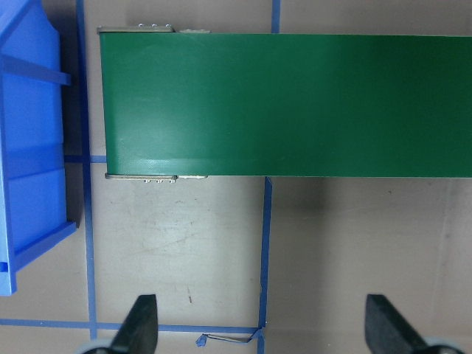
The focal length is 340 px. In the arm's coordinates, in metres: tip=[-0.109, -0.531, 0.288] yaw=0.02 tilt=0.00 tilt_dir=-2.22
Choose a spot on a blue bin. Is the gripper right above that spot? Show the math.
Blue bin: at (33, 223)
Where the gripper would land: (249, 195)
Gap right in the image: about -0.241 m
Gap up in the image: about -0.011 m
Image right, in the arm's axes = (cos(yaw), sin(yaw)) = (cos(0.02), sin(0.02)) = (1.000, 0.020)
Image up, in the arm's axes = (-sin(yaw), cos(yaw)) = (-0.020, 1.000)
Move = gap right * image right + gap up * image up = -0.241 * (1.000, 0.020) + (-0.011) * (-0.020, 1.000) = (-0.241, -0.016) m
Target = tip + move = (-0.109, -0.531) + (-0.241, -0.016) = (-0.350, -0.547) m
Length of the move = sqrt((-0.241)^2 + (-0.016)^2) = 0.242 m
Lined up (within 0.02 m)? 0.242 >= 0.02, so no
